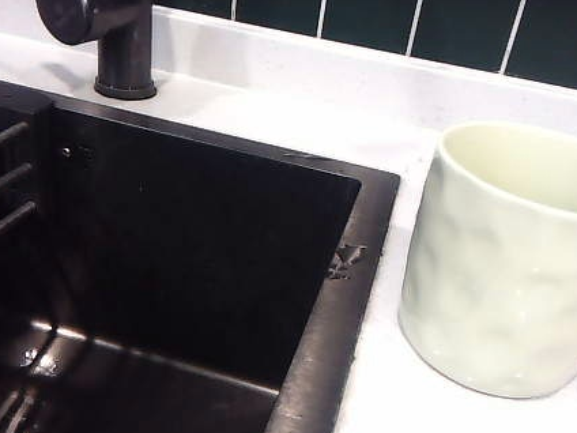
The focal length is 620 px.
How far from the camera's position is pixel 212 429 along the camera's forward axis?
18.42 inches

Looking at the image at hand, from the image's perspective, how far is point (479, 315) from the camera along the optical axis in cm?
24.3

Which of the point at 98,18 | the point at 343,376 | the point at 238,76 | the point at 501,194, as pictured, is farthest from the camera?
the point at 238,76

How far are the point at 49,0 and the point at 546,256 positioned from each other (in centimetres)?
36.3

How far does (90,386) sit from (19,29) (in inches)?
12.88

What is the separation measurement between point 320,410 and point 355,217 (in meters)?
0.16

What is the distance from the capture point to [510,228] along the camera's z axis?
0.721 ft

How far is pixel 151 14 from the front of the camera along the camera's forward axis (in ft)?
1.63

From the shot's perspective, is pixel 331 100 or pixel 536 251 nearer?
pixel 536 251

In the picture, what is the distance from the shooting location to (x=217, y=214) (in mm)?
455

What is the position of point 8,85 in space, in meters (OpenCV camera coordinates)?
(-0.209, -0.098, 0.471)

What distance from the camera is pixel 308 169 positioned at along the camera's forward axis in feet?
1.39

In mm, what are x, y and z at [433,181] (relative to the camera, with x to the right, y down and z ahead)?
(59, -14, 251)

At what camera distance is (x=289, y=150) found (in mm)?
445

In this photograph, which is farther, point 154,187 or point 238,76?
point 238,76

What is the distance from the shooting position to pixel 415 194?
0.42m

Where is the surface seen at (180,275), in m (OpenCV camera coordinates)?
(-0.085, 0.047, 0.486)

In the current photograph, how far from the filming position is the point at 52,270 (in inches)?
20.25

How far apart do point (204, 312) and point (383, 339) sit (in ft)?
0.78

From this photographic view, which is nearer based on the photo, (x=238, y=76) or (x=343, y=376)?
(x=343, y=376)

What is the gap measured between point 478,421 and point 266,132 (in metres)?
0.29

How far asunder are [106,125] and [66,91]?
0.229ft

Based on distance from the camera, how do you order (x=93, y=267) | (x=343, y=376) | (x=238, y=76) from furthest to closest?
(x=238, y=76) > (x=93, y=267) > (x=343, y=376)
